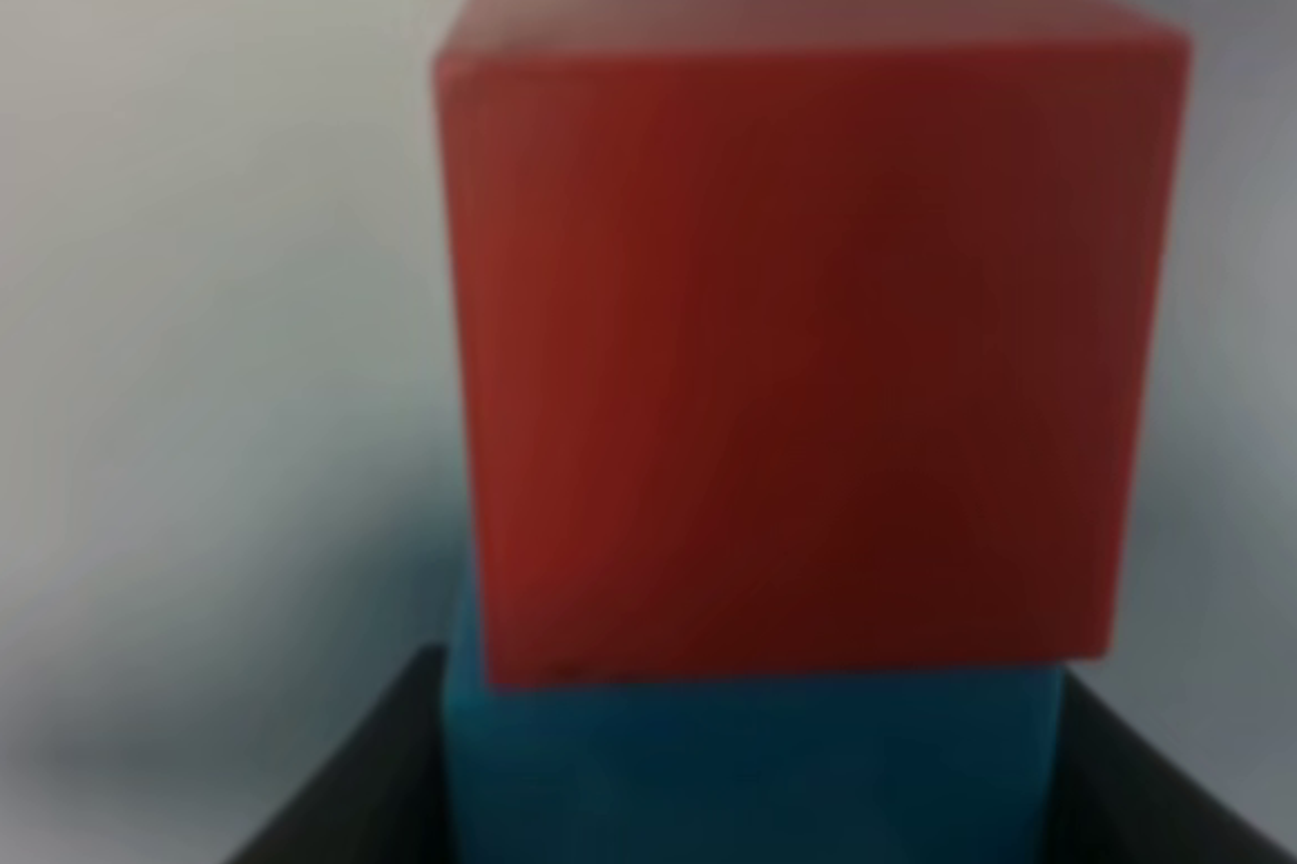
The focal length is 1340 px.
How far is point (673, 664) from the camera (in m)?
0.089
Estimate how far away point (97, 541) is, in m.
0.127
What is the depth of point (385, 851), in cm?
8.9
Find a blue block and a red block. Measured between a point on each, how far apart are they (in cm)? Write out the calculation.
Blue block: at (753, 766), depth ~ 9.5 cm
Red block: at (798, 304), depth ~ 7.8 cm
Difference across the image ~ 3.2 cm
Depth difference = 9.5 - 7.8 = 1.7 cm
Total distance = sqrt(difference across the image**2 + depth difference**2) = sqrt(3.2**2 + 1.7**2) = 3.6 cm
